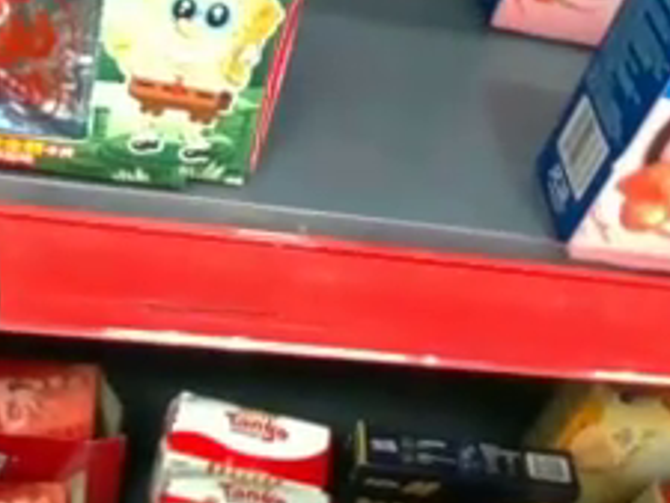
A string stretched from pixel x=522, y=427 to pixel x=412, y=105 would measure forty-five centimetres.
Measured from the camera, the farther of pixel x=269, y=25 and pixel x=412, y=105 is pixel x=412, y=105.
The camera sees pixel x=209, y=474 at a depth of fifty-six centimetres.
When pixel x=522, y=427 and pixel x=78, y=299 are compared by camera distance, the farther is pixel x=522, y=427.
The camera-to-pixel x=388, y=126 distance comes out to thirty-eight centimetres.
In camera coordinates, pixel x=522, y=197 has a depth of thirty-seven centimetres.
